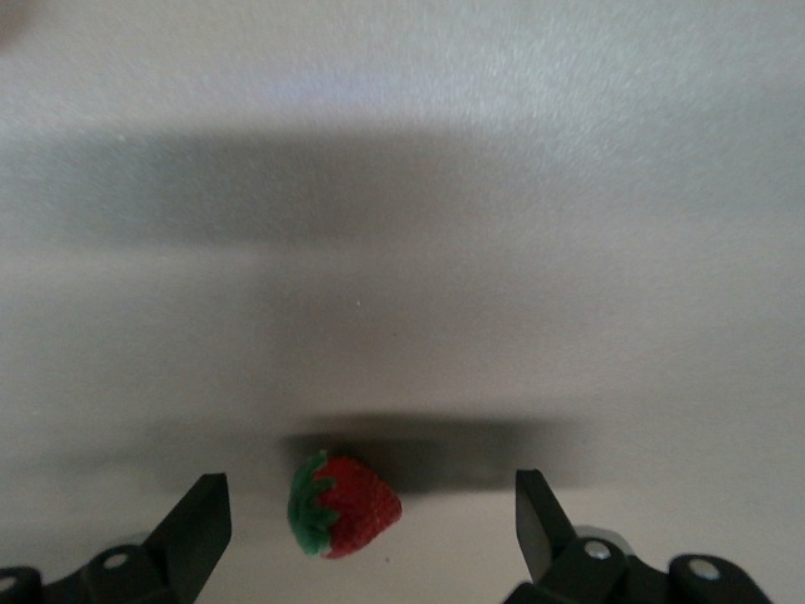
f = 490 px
[INFO] the strawberry at pixel column 342, row 506 lateral offset: left 0.8 cm
